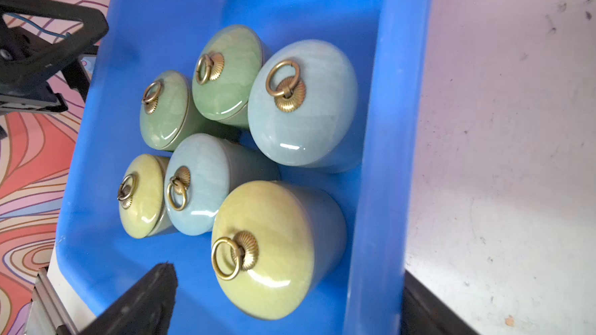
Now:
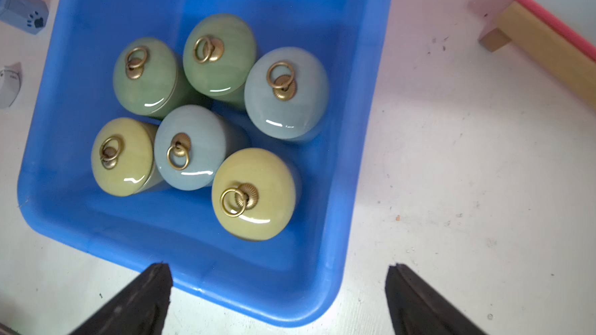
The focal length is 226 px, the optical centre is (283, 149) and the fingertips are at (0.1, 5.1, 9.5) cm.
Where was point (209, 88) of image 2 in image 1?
[213, 111]
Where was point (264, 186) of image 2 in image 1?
[266, 236]
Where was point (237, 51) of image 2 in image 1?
[238, 63]
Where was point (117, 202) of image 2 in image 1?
[138, 246]
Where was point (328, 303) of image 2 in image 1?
out of view
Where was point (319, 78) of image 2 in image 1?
[342, 74]
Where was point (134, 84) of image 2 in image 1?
[150, 118]
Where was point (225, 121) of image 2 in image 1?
[242, 151]
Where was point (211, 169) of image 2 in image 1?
[211, 209]
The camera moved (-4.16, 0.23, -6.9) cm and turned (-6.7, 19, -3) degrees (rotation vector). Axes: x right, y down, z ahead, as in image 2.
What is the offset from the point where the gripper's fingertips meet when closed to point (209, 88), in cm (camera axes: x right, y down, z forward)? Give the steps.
Same point in image 1: (213, 111)
Lens distortion: small
With the camera's turn undone = (213, 111) rotated by (6.7, -19, 3) degrees = (117, 66)
Disparity in x = 117 - 209 = -92 px
Pixels from centre = 117 - 283 = -166 px
Depth = (focal length * move right - pixels from centre * move ahead) / disparity = (226 * (-4.16) - (-166) * (-6.9)) / (-92) = (-940.16 - 1145.4) / (-92) = -2085.56 / (-92) = 22.7 cm
Right of the camera ≈ -7.5 cm
Down from the camera ≈ -5.7 cm
From the fingertips = (right, down, depth) - fingertips = (-7.5, -5.7, 22.7) - (0.1, 5.1, 9.5) = (-7.6, -10.8, 13.2) cm
Would the fingertips close on that exact spot? no
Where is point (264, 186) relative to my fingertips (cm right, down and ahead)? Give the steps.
Same point in image 1: (266, 236)
Lens distortion: small
With the camera's turn undone = (266, 236) rotated by (6.7, -19, 3) degrees = (184, 210)
Disparity in x = 184 - 264 = -80 px
Pixels from centre = 184 - 283 = -99 px
Depth = (focal length * move right - pixels from centre * move ahead) / disparity = (226 * (-4.16) - (-99) * (-6.9)) / (-80) = (-940.16 - 683.1) / (-80) = -1623.26 / (-80) = 20.3 cm
Right of the camera ≈ -1.7 cm
Down from the camera ≈ 3.1 cm
From the fingertips = (right, down, depth) - fingertips = (-1.7, 3.1, 20.3) - (0.1, 5.1, 9.5) = (-1.8, -2.0, 10.8) cm
Would the fingertips close on that exact spot? no
